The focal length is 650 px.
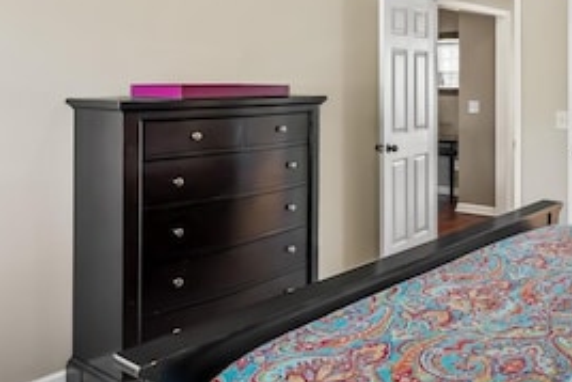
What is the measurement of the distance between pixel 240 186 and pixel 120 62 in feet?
2.78

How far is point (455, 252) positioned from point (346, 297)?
551 millimetres

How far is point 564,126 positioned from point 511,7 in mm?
2280

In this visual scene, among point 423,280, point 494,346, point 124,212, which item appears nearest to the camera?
point 494,346

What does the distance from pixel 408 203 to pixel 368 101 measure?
2.57 ft

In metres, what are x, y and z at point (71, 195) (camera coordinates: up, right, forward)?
(0.01, -0.92, 3.29)

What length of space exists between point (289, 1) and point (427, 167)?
1.59 metres

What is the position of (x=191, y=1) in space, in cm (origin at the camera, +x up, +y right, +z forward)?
(102, -49, 358)

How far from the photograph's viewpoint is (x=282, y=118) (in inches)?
131

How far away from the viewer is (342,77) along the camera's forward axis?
4.43 metres

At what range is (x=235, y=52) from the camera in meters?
3.82

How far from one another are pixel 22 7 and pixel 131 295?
1.31 meters

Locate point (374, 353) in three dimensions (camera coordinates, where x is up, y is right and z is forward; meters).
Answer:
(-0.32, 0.19, 1.37)

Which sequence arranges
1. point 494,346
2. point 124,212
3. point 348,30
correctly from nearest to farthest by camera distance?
1. point 494,346
2. point 124,212
3. point 348,30

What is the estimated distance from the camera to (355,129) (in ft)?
14.9

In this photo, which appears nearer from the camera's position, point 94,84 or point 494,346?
point 494,346

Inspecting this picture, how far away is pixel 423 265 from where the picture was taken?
201 cm

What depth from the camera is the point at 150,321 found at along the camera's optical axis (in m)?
3.03

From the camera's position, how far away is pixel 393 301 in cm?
168

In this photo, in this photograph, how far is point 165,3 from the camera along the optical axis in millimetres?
3478

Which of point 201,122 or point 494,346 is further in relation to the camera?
point 201,122

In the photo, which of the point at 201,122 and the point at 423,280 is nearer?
the point at 423,280

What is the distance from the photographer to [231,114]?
3.11 m
